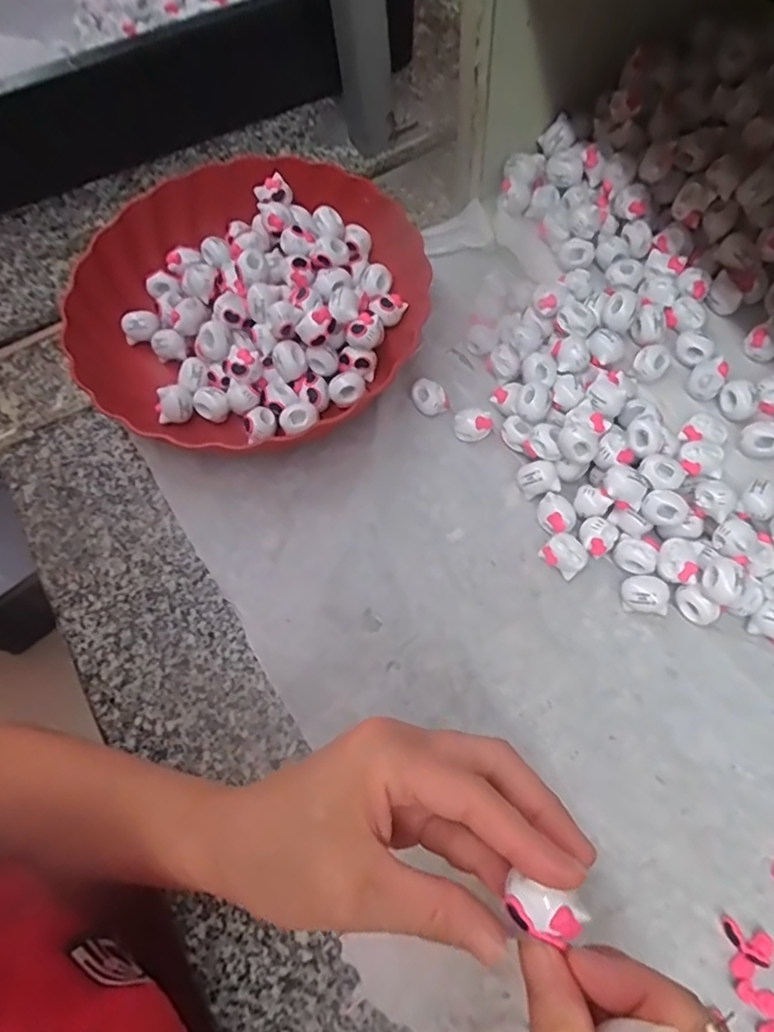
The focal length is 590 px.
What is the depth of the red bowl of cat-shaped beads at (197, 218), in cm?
42.7
